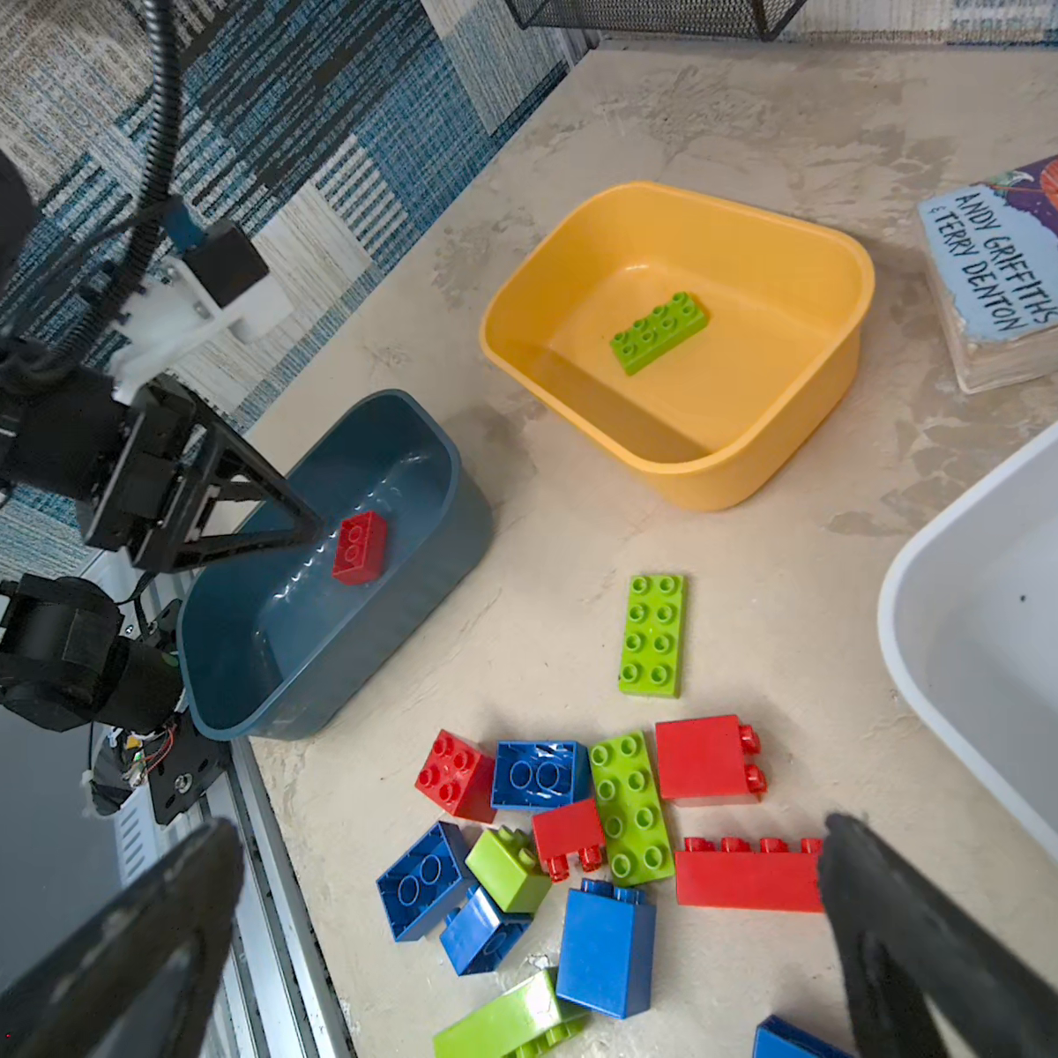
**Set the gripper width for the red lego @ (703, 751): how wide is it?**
1.6 in

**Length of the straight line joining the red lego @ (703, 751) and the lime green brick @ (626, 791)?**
1.8 in

